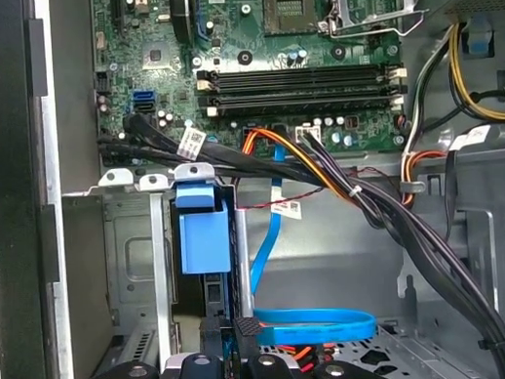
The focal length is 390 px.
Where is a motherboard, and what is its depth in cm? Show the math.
Pixel: (214, 41)
Edge pixels: (96, 50), (399, 50)
Size in the image = 399 - 96 = 303 px
True size ≈ 24.2 cm
Distance from the camera = focal length * true size / size in the image = 390 * 24.2 / 303 = 31.1 cm
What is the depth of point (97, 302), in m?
0.27
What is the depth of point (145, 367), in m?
0.11
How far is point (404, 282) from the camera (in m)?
0.27
